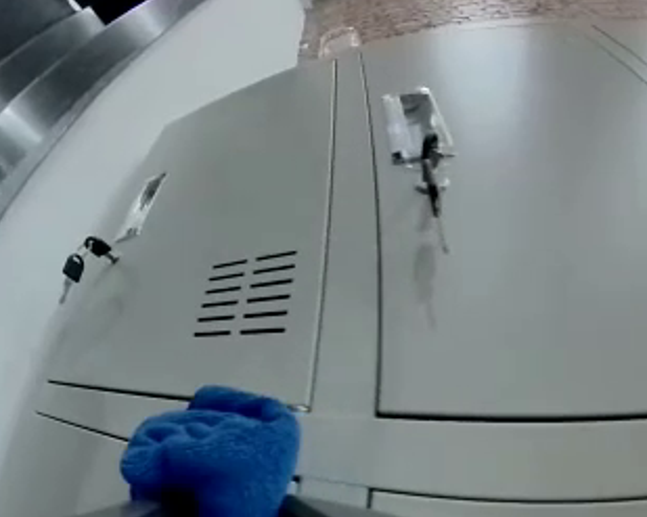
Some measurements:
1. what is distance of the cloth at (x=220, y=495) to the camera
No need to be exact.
The cloth at (x=220, y=495) appears at a camera distance of 74 mm.
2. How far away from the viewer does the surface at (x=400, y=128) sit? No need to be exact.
The estimated depth of the surface at (x=400, y=128) from the camera is 257 mm.
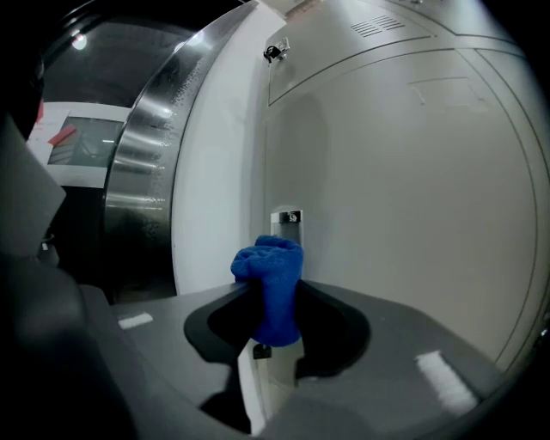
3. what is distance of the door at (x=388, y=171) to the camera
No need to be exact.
The door at (x=388, y=171) appears at a camera distance of 74 mm.
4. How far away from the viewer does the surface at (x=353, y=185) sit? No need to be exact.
The estimated depth of the surface at (x=353, y=185) from the camera is 92 mm.
